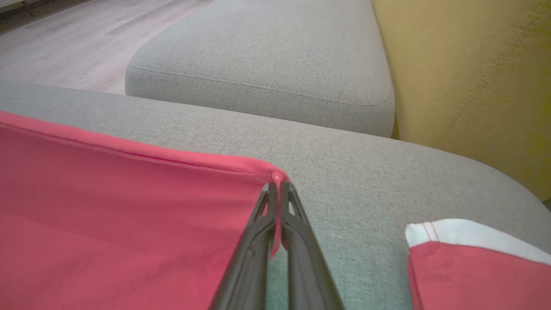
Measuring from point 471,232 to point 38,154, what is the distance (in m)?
0.327

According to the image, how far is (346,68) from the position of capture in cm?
38.8

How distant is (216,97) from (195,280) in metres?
0.326

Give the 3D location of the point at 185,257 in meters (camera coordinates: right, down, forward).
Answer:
(-0.059, 0.055, 0.136)

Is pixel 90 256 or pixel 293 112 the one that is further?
pixel 293 112

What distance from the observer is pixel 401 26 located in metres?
0.512

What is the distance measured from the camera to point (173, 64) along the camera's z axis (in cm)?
38.5

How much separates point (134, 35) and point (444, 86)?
1.681 meters

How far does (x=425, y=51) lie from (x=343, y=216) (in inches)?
15.95

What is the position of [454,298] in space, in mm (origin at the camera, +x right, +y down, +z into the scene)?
(95, 68, 109)

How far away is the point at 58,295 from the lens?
118mm

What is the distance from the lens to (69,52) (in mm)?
1147

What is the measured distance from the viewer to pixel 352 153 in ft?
0.744

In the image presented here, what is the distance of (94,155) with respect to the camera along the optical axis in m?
0.169

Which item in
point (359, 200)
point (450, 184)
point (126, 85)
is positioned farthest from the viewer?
point (126, 85)

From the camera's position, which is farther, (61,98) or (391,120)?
(391,120)

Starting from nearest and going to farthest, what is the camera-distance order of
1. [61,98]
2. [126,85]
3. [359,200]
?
[359,200], [61,98], [126,85]

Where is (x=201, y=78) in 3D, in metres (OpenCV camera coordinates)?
(-0.133, -0.167, 0.376)

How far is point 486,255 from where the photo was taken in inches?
4.46

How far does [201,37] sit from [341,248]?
1.529ft

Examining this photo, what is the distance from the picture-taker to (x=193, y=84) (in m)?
0.379

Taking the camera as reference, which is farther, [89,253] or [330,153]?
[330,153]

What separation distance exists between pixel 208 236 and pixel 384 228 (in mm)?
131
